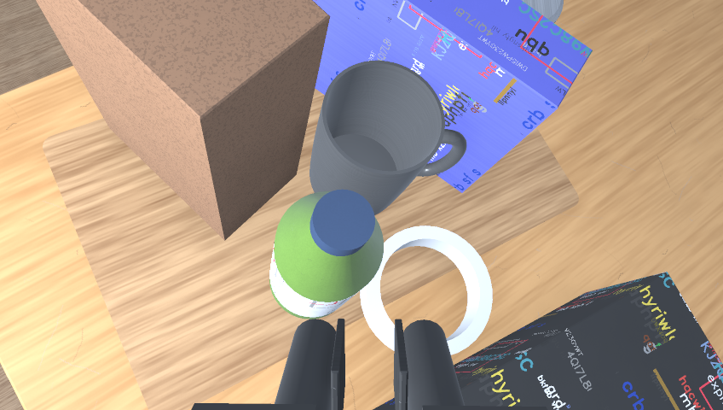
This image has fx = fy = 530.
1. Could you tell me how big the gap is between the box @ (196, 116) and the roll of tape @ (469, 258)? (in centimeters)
8.7
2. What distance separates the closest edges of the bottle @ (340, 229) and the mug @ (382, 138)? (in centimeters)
2.1
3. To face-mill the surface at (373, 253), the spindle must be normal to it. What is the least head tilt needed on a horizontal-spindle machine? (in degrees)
29
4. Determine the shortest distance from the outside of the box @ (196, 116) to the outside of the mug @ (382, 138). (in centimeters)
0.8
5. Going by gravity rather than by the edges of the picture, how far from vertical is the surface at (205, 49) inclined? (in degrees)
90
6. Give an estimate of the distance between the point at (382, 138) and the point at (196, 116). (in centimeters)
23.8
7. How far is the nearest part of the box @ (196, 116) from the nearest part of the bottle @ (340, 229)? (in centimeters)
3.4
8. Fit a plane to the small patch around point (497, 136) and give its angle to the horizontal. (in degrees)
90
